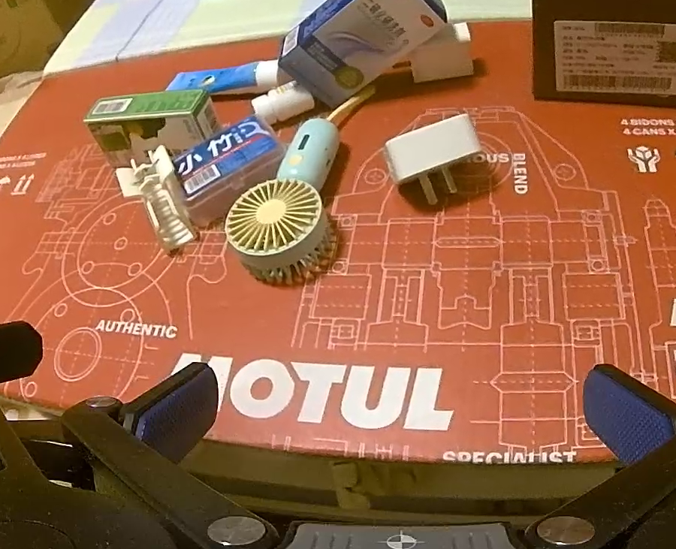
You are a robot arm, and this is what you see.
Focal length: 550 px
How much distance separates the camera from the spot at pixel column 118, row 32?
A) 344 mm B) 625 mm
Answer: B) 625 mm
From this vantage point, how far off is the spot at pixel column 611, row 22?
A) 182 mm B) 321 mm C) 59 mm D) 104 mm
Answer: B) 321 mm
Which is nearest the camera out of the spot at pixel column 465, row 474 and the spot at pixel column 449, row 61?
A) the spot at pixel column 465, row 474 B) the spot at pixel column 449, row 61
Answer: A) the spot at pixel column 465, row 474
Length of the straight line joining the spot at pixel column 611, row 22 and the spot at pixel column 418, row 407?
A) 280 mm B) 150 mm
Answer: A) 280 mm
